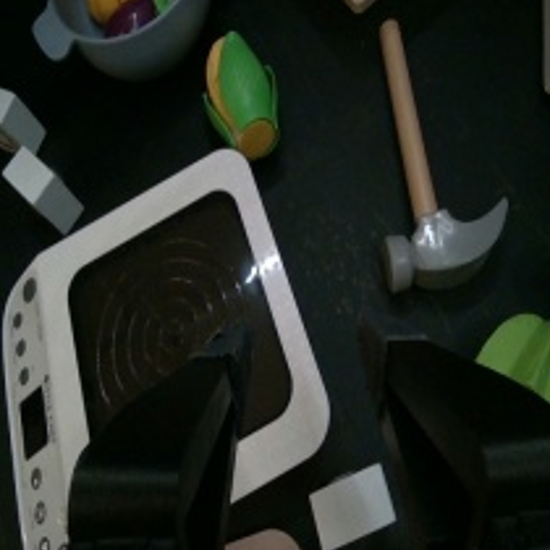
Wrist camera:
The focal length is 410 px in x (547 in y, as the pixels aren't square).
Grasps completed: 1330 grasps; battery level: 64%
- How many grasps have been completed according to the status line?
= 1330 grasps
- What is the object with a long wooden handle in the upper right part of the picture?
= A claw hammer
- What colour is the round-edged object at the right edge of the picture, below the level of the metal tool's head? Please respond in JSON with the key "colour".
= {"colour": "green"}
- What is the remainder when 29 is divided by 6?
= The remainder when 29 is divided by 6 is 5.
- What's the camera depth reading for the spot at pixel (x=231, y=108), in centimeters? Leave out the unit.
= 27
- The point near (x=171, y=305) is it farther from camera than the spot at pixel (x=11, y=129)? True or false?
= false
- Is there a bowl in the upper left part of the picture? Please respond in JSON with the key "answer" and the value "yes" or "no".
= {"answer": "yes"}
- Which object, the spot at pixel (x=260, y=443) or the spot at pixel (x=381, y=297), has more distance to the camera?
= spot at pixel (x=381, y=297)
